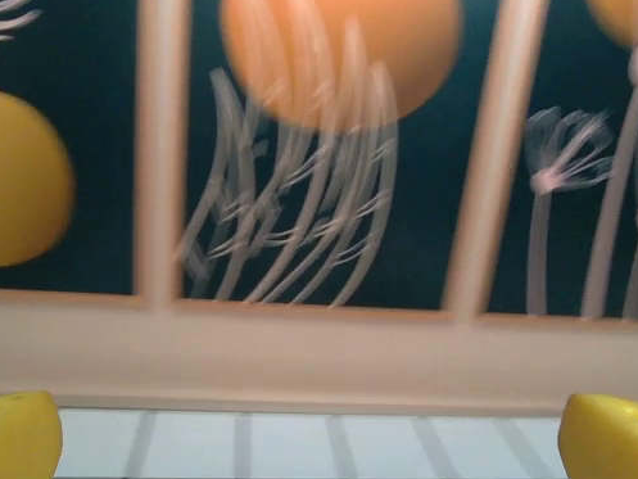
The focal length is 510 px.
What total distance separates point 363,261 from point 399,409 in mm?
181

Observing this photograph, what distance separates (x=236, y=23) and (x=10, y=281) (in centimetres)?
35.5

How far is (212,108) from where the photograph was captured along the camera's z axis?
49.7 centimetres

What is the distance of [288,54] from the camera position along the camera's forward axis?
491 mm

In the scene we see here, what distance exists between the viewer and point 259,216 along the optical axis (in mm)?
537

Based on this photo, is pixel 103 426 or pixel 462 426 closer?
pixel 103 426

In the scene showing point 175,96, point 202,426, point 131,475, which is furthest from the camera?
point 202,426

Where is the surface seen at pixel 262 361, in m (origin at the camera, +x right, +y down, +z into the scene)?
(-0.066, 0.141, 0.588)

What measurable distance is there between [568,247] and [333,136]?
12.05 inches

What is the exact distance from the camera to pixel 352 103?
1.686 feet

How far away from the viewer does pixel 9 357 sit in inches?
21.55

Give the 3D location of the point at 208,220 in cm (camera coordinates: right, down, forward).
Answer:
(-11.6, -2.0, 53.1)

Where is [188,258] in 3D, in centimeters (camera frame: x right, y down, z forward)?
(-14.1, 2.1, 54.1)

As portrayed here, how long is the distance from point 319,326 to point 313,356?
38 mm

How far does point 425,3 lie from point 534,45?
124 millimetres

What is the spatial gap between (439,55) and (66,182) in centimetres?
39.7

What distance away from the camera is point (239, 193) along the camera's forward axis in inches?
20.74

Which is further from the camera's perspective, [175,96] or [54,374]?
[54,374]

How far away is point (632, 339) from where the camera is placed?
2.122 feet

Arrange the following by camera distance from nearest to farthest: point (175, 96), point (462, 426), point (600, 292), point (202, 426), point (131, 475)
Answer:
1. point (131, 475)
2. point (175, 96)
3. point (202, 426)
4. point (462, 426)
5. point (600, 292)

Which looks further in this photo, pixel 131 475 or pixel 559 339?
pixel 559 339

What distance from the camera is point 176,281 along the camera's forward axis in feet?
1.793

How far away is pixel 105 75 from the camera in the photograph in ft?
1.555
